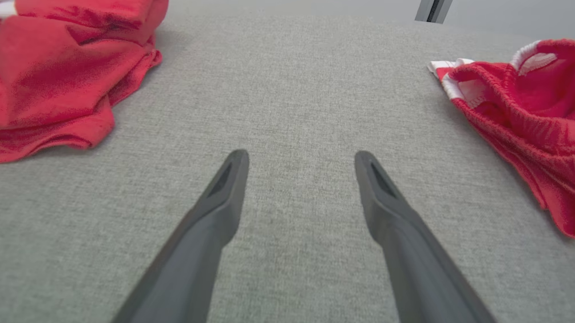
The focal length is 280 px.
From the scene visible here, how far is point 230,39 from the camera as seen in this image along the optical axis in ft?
0.893

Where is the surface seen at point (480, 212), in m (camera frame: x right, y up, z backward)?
(0.105, -0.028, -0.147)

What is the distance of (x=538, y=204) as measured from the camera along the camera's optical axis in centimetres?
14.9

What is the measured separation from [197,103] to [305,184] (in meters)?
0.101

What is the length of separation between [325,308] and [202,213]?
0.074 metres

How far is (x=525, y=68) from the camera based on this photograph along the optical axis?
17.1 centimetres

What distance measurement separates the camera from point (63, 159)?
16.9cm

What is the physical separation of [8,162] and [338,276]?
0.634ft

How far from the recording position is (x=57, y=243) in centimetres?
13.8

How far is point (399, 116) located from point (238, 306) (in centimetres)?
15.4

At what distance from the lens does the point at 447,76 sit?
0.625 ft

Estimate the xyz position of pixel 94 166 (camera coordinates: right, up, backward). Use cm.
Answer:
(-10.9, -0.2, -16.6)

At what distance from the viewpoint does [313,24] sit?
30.3cm

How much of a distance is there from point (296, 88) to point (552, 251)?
0.607 ft

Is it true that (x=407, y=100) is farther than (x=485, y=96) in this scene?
Yes

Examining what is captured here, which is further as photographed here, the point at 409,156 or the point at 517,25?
the point at 517,25

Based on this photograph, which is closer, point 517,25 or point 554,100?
point 554,100

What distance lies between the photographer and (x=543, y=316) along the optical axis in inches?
4.62

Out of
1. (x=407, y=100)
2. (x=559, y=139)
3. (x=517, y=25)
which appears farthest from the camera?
(x=517, y=25)

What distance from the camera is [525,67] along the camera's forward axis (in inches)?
6.73

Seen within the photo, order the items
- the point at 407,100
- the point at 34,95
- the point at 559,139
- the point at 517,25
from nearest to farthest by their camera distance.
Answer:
the point at 559,139
the point at 34,95
the point at 407,100
the point at 517,25

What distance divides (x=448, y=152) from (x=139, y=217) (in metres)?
0.180

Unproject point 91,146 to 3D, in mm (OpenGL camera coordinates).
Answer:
(-117, 9, -174)
